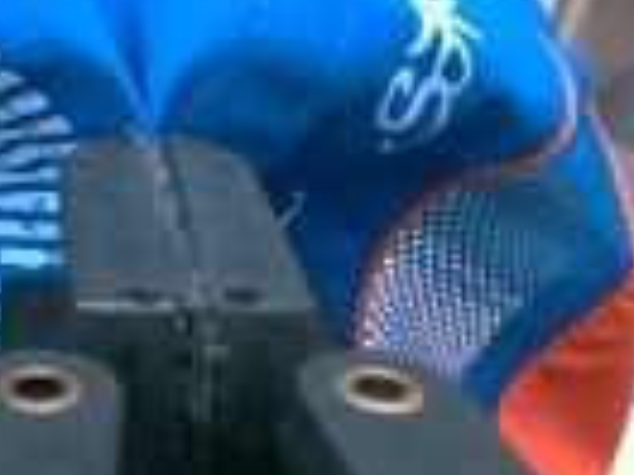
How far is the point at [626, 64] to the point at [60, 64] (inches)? 74 inches
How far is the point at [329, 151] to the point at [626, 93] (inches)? 74 inches
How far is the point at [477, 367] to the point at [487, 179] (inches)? 1 inch
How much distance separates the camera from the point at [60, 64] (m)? 0.12 meters
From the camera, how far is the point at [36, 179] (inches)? 5 inches
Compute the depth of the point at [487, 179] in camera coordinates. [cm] 15 centimeters
